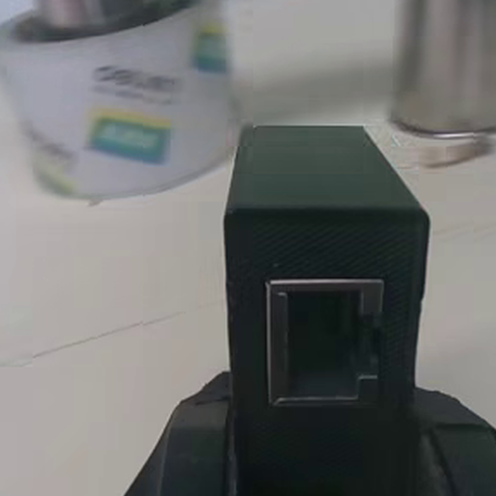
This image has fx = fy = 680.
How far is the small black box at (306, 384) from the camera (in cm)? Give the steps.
True size ≈ 2.0 cm
Opposite edges: (231, 384), (414, 384)
Size in pixels = 414 - 231 = 183 px
Distance = focal length * true size / size in pixels = 680 * 2.0 / 183 = 7.4 cm
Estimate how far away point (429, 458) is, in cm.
7.2
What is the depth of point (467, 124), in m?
0.282
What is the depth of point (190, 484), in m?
0.069
